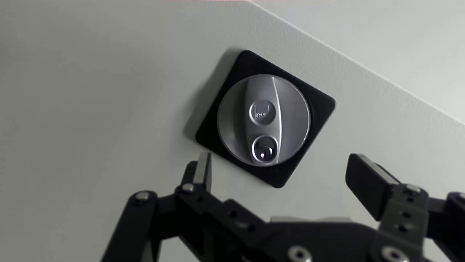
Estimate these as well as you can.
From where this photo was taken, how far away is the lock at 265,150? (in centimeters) 21.3 cm
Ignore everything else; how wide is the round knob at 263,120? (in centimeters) 8.3 cm
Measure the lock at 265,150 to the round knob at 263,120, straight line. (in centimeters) 2.6 cm
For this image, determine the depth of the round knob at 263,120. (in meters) 0.214 m
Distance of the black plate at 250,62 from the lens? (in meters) 0.218 m
